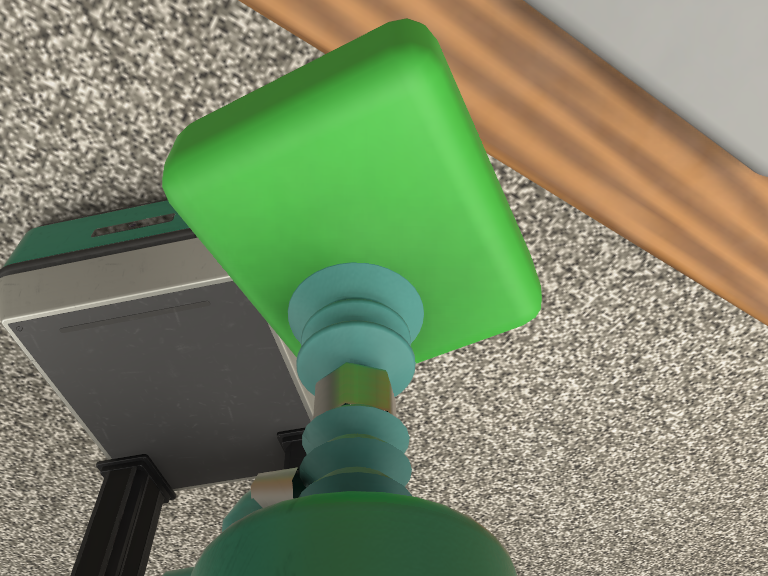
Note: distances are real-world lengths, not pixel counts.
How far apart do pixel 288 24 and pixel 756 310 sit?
323 mm

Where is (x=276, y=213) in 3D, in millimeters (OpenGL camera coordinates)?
(-17, 12, -107)

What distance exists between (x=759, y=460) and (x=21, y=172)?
182.3 centimetres

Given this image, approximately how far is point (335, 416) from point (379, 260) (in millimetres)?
31

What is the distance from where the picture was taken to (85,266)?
1.014 metres

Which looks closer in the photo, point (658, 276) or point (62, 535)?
point (658, 276)

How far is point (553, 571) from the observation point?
6.736ft

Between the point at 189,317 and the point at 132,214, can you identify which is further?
the point at 132,214

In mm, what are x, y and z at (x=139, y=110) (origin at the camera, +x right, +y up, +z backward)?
(-394, 286, -1065)

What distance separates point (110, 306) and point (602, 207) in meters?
0.834

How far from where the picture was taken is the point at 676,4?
0.269m

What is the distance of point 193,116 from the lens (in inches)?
42.29

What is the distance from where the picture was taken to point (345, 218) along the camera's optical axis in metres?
0.108

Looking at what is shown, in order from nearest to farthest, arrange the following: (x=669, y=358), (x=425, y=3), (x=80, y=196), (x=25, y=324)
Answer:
(x=425, y=3)
(x=25, y=324)
(x=80, y=196)
(x=669, y=358)

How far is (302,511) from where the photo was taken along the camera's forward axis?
6.9 centimetres

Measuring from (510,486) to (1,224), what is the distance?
1.337 meters

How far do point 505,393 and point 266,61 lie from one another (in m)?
0.905

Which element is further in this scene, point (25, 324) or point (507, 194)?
point (507, 194)

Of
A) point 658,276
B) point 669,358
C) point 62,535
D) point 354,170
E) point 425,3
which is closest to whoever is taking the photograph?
point 354,170

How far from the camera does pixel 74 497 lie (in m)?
1.724

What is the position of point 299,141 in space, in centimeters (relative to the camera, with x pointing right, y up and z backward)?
(-1.3, 2.2, -9.9)

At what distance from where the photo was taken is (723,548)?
6.558 feet

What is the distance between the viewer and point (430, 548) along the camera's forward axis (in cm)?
6.6
